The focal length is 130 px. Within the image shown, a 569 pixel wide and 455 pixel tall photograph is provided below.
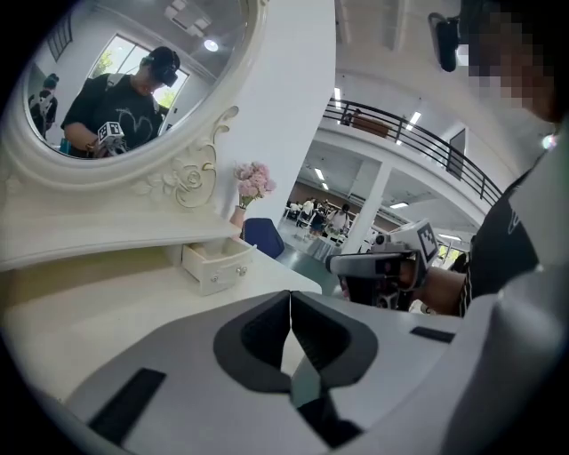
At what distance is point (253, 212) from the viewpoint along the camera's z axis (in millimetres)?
687

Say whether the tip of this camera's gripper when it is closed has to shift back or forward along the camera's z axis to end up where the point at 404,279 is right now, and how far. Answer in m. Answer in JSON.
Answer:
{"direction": "forward", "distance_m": 0.043}

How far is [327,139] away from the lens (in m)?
2.495

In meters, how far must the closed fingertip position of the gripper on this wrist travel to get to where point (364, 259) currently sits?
0.103

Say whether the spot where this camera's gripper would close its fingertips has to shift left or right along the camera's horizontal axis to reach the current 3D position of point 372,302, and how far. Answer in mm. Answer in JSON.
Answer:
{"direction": "right", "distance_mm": 133}

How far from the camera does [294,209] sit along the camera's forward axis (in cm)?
387.4

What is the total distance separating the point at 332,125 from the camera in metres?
2.350

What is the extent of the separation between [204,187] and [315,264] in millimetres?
2526

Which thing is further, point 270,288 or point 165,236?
point 270,288

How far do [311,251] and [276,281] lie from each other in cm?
256.3

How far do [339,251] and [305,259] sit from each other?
0.716 meters

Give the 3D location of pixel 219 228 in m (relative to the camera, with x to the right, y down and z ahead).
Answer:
(-0.172, 0.002, 0.325)

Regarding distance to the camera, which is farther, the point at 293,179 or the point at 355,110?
the point at 355,110

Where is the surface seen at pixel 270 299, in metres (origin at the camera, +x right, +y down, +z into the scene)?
(-0.011, 0.053, 0.093)

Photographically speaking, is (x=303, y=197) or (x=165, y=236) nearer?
(x=165, y=236)

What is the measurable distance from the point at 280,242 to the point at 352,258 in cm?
79.3

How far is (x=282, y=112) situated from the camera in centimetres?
47.1

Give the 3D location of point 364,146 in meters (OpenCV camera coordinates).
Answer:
(1.548, -1.629, 2.189)

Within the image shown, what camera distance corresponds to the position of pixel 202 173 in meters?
0.311

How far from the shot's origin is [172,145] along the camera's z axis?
199 mm

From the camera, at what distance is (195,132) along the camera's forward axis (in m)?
0.228

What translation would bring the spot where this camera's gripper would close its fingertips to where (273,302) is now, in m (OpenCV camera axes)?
(-0.017, -0.001, -0.022)

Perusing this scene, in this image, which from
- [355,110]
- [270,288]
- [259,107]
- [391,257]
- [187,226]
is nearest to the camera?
[391,257]

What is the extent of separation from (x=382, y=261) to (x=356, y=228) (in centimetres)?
248.6

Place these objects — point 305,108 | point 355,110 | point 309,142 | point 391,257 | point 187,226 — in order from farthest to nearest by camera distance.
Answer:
point 355,110 → point 309,142 → point 305,108 → point 187,226 → point 391,257

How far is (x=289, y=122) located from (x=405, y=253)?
0.703m

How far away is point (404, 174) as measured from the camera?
6.499 feet
